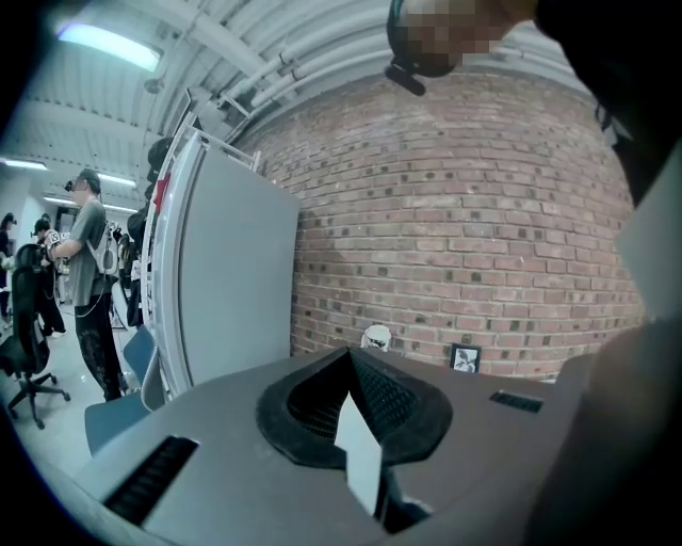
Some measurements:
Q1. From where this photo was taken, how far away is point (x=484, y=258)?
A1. 19.0 in

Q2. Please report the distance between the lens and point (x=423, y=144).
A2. 22.8 in

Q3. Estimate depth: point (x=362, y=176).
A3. 27.7 in

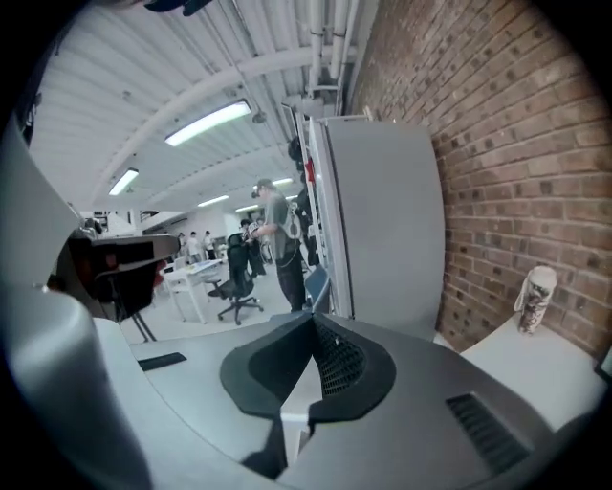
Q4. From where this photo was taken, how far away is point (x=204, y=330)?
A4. 58.6 in

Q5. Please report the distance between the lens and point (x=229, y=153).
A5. 103.6 in

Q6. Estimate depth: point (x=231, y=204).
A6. 139.4 in

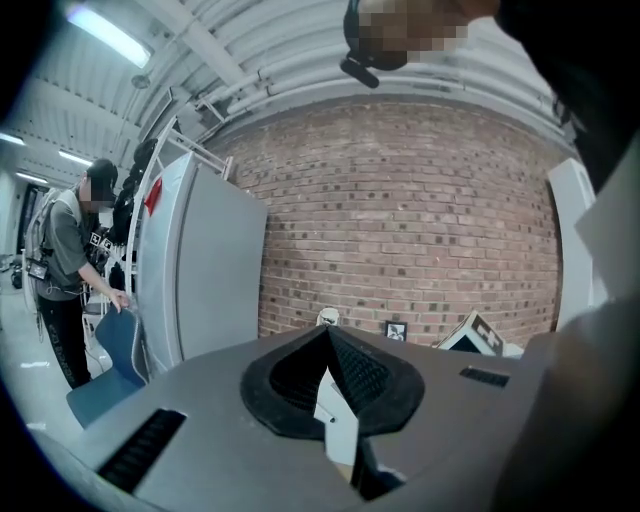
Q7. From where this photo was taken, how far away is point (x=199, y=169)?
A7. 17.2 in

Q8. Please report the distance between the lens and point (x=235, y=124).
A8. 50.7 in

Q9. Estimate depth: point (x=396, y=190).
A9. 29.7 in

